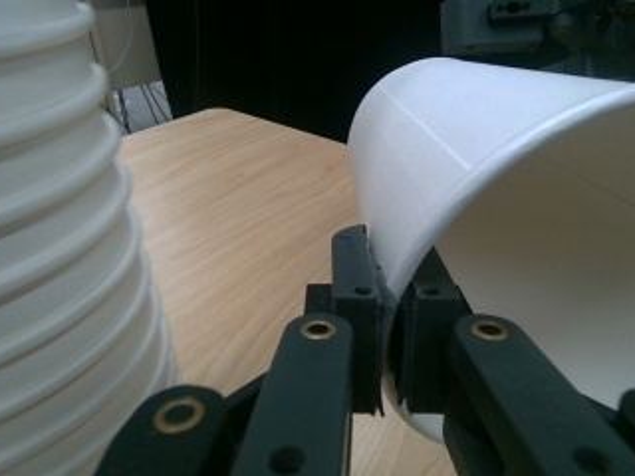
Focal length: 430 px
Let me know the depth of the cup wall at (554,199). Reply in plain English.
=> Measured from the camera, the cup wall at (554,199) is 168mm away.
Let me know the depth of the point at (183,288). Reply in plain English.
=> Measured from the camera, the point at (183,288) is 310mm away.
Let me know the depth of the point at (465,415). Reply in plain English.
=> Measured from the camera, the point at (465,415) is 73mm away.
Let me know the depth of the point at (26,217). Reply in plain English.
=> Measured from the camera, the point at (26,217) is 84mm away.
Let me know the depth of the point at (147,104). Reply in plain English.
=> Measured from the camera, the point at (147,104) is 1725mm away.
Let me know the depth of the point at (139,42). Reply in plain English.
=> Measured from the camera, the point at (139,42) is 1495mm away.
